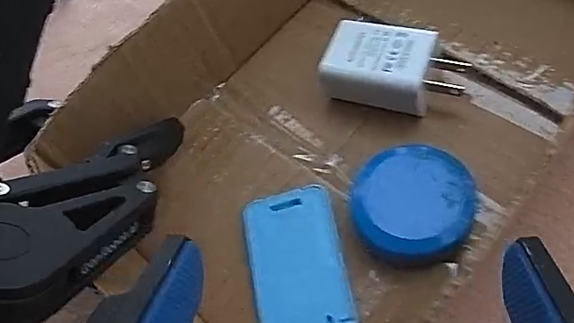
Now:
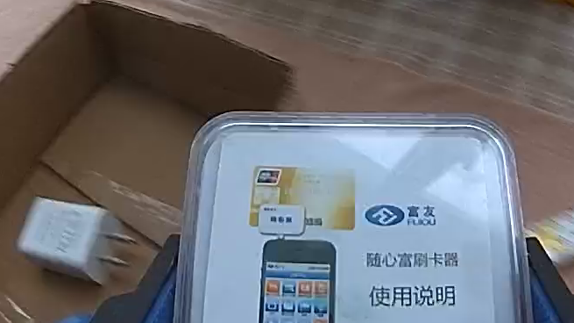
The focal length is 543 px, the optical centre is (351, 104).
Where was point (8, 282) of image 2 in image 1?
[282, 115]
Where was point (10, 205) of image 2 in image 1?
[277, 39]
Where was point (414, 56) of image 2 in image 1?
out of view
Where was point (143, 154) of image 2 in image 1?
out of view
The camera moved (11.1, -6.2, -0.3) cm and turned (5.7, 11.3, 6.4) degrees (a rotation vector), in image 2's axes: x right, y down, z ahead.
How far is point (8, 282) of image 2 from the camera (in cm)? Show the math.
Same point in image 1: (282, 115)
Lens distortion: too large to triangulate
Depth ≈ 24.7 cm
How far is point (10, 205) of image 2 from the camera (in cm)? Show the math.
Same point in image 1: (277, 39)
Lens distortion: too large to triangulate
Depth ≈ 28.0 cm
